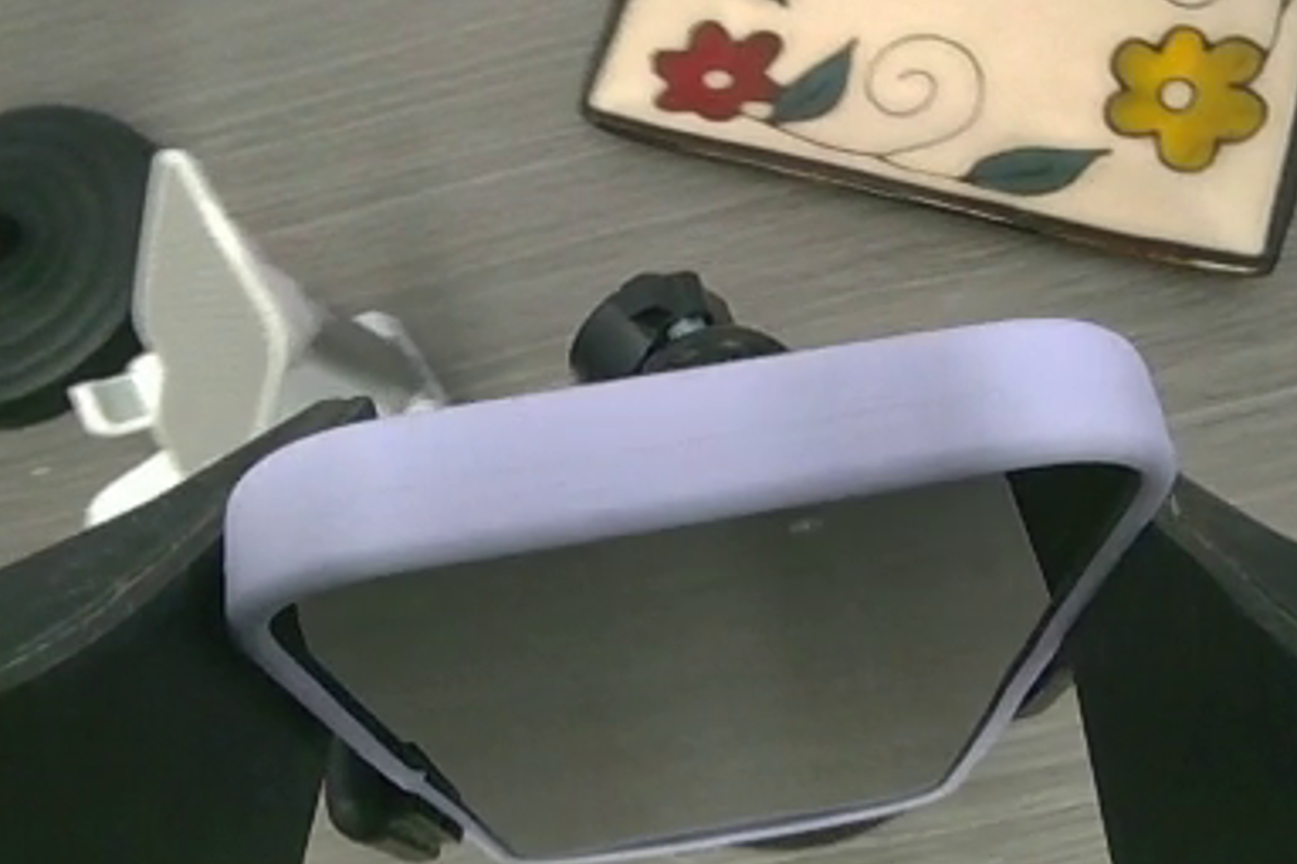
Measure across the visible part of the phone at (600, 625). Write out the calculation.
Actual size ≈ 7.3 cm
Edge pixels: (280, 677), (1129, 540)
Size in pixels = √((1129 - 280)² + (677 - 540)²) = 860 px
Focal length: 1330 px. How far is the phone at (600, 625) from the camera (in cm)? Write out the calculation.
Distance = focal length × actual size / size in pixels = 1330 × 7.3 / 860 = 11.3 cm
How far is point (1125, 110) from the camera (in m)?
0.389
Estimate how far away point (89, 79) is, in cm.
46.3
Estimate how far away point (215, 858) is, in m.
0.102
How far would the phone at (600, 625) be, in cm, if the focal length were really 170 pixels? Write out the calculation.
Distance = focal length × actual size / size in pixels = 170 × 7.3 / 860 = 1.4 cm
